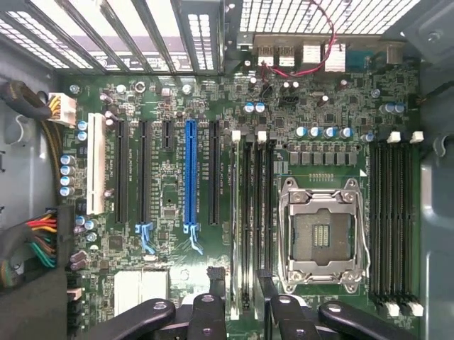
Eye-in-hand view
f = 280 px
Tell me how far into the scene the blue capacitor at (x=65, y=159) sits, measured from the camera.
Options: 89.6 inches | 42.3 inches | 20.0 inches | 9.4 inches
9.4 inches
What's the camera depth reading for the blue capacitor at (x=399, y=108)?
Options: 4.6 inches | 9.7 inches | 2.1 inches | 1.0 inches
9.7 inches
